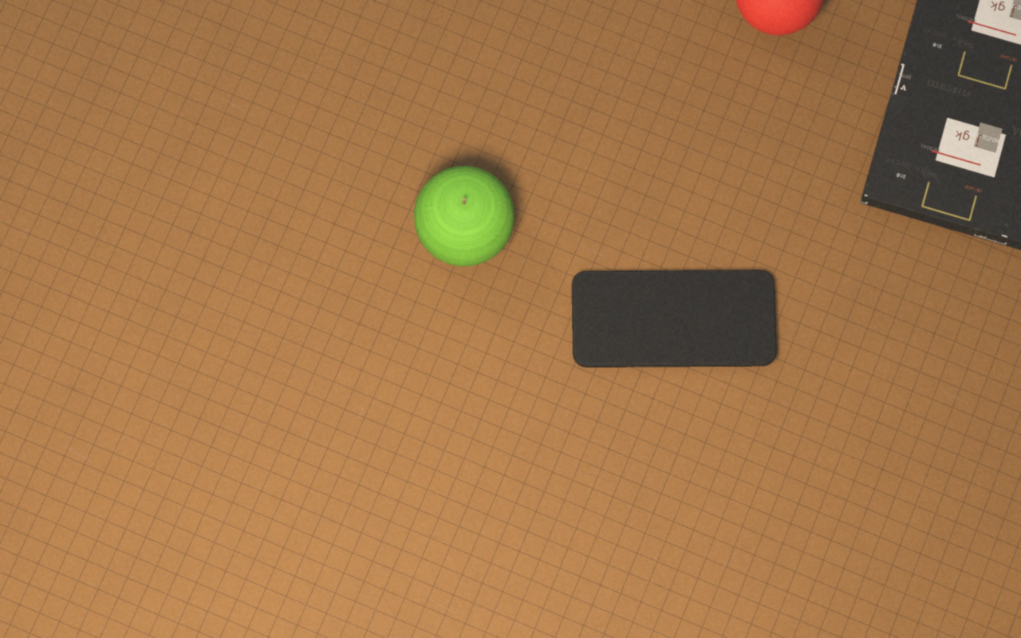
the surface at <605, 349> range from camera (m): 2.0
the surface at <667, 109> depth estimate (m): 2.0
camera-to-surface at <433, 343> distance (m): 2.0
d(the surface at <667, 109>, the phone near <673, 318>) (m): 0.2
